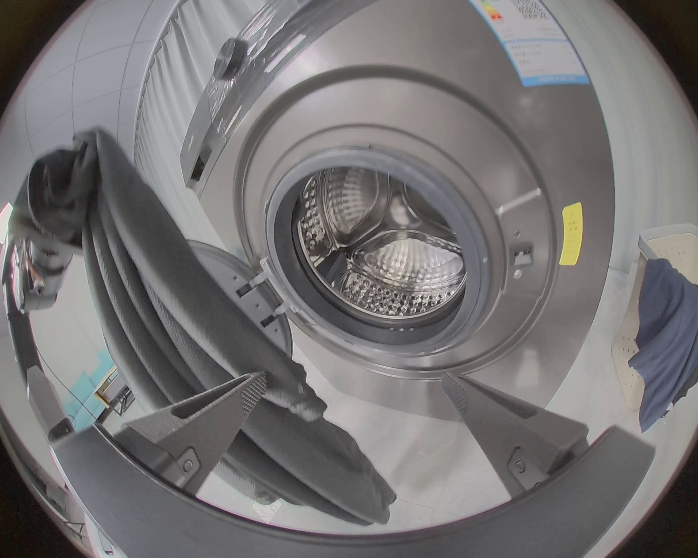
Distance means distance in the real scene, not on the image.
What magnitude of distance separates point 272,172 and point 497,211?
0.859 ft

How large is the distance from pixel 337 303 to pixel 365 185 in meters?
0.312

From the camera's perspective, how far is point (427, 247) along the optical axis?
0.486 meters

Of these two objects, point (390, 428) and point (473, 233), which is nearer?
point (473, 233)

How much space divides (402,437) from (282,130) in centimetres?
68.1

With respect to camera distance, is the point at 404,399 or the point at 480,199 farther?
the point at 404,399

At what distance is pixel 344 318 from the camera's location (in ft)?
1.265

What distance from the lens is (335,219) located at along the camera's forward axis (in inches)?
22.94

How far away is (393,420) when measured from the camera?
1.509ft

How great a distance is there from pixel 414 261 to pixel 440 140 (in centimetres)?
41.4

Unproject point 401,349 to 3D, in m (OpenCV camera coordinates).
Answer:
(0.086, 0.118, 0.297)

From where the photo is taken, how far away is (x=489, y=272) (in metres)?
0.159

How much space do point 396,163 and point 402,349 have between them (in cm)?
26.9

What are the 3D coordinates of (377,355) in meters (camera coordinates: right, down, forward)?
(0.054, 0.148, 0.346)

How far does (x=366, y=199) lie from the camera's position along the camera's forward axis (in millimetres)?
482

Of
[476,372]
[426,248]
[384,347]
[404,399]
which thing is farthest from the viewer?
[426,248]

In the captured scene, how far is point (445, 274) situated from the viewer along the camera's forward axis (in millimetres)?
486

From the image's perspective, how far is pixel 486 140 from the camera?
105mm

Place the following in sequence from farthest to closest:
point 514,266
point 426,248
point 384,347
point 426,248 > point 384,347 > point 514,266

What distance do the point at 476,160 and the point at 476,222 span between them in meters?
0.053

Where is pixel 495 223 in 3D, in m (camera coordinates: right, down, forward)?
(0.129, -0.049, 0.138)

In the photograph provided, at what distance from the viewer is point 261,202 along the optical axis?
26.2 cm

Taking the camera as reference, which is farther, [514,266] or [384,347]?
[384,347]
